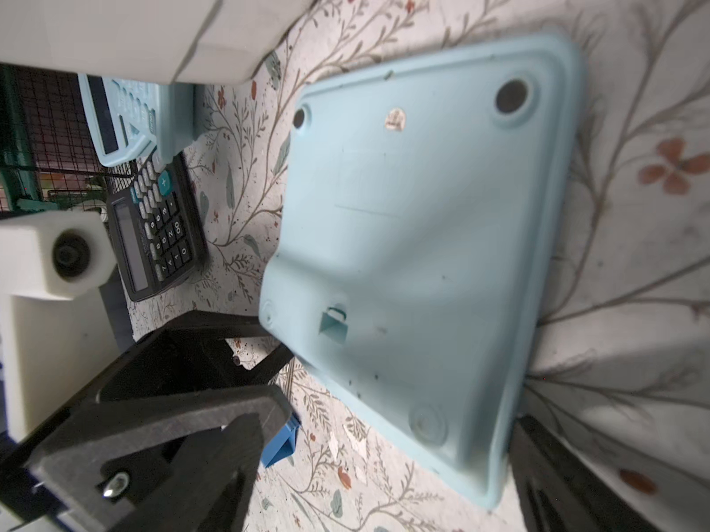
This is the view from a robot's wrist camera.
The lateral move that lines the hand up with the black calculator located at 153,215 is 9.5 inches left.
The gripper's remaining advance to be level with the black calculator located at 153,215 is 9.0 inches.
